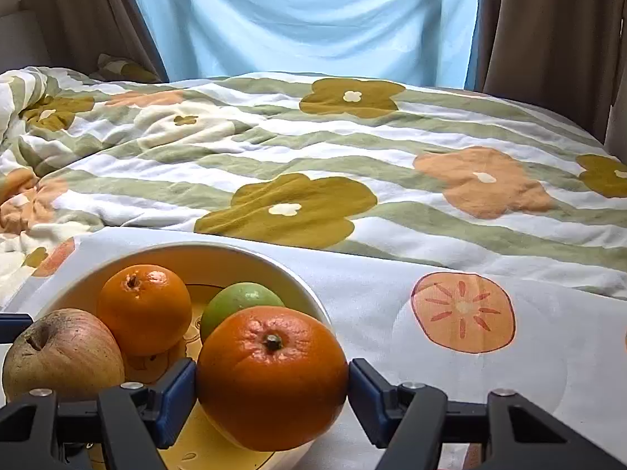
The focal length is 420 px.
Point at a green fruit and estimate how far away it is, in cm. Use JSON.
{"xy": [242, 295], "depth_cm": 22.9}
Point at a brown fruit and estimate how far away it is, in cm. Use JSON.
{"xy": [69, 353], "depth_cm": 18.7}
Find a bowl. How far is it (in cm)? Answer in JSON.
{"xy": [202, 451], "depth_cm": 21.0}
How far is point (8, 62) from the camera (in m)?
1.14
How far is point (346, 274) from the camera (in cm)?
31.4
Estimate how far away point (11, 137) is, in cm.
87.1
